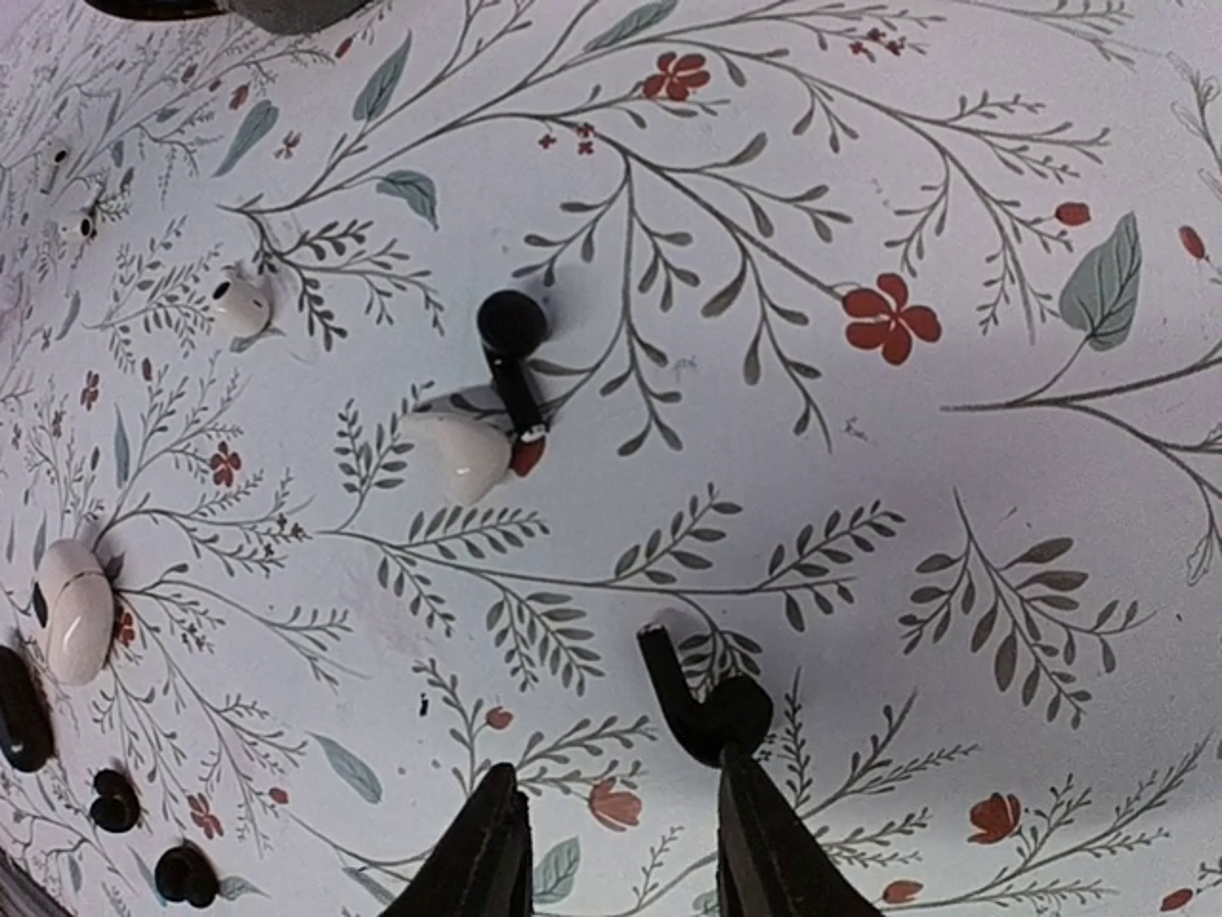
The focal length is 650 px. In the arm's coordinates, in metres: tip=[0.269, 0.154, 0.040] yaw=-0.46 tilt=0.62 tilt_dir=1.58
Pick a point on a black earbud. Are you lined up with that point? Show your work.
Black earbud: at (510, 319)
Going straight down, the gripper lands at: (665, 733)
Offset right in the image ≈ -0.027 m
Offset up in the image ≈ 0.082 m
Image right, in the arm's axes = (cos(yaw), sin(yaw)) = (cos(-0.46), sin(-0.46)) = (0.896, -0.444)
Image up, in the arm's axes = (-sin(yaw), cos(yaw)) = (0.444, 0.896)
Move = offset right · image right + offset up · image up = -0.027 · (0.896, -0.444) + 0.082 · (0.444, 0.896) = (0.012, 0.085) m
Goal = tip + move = (0.269, 0.154) + (0.012, 0.085) = (0.281, 0.239) m
Length of the move = √(0.012² + 0.085²) = 0.086 m
Lined up (within 0.02 m)? 0.086 ≥ 0.02, so no
